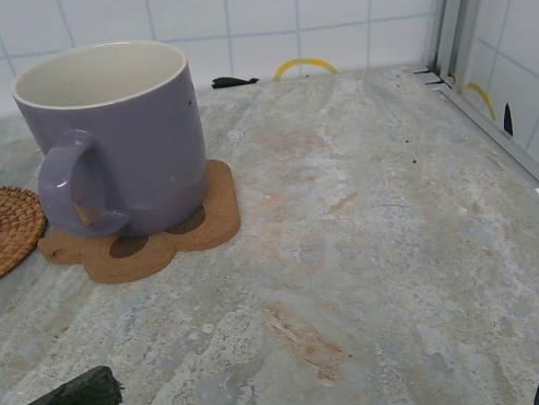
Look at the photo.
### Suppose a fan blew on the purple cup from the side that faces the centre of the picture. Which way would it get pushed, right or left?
Left.

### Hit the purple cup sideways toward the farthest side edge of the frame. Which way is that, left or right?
Right.

